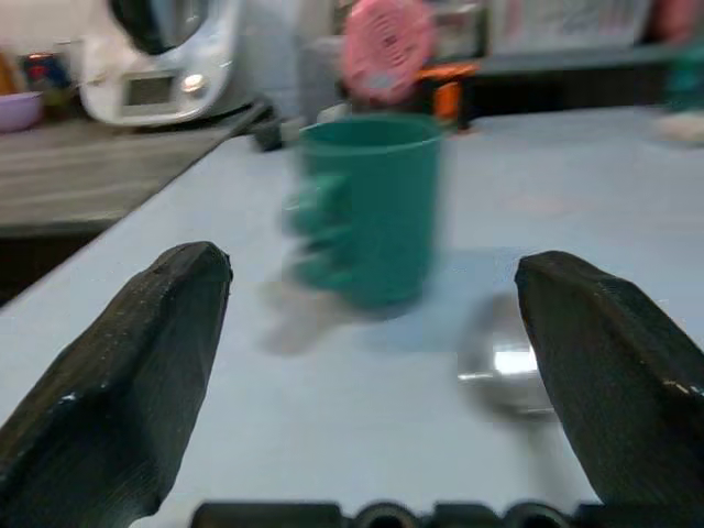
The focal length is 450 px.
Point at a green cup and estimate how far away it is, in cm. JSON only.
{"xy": [363, 209], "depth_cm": 20.1}
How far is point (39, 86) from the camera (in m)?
0.992
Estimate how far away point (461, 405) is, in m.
0.171
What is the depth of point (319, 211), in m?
0.196
